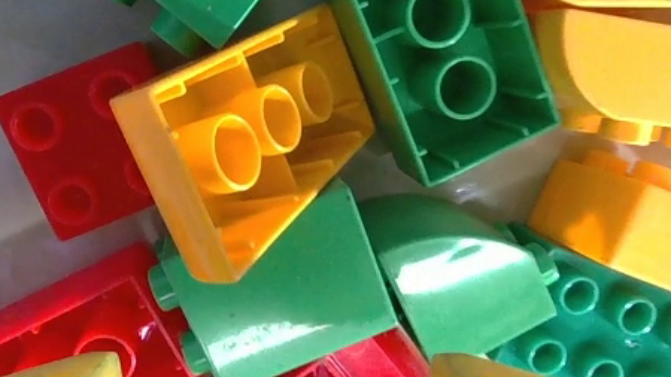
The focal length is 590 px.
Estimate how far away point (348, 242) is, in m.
0.113
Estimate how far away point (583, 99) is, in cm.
11.3
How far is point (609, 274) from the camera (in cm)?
13.6
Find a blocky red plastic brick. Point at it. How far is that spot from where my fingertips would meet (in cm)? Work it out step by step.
Where the fingertips would meet: pixel (273, 345), depth: about 9.5 cm
Blocky red plastic brick: pixel (60, 125), depth: about 11.1 cm
Ahead = object depth - fingertip depth = 11.1 - 9.5 = 1.6 cm
Right of the fingertips: about -4.0 cm
Down from the fingertips: about -3.7 cm
Straight-line distance = sqrt(ahead^2 + right^2 + down^2) = sqrt(1.6^2 + (-4.0)^2 + (-3.7)^2) = 5.7 cm
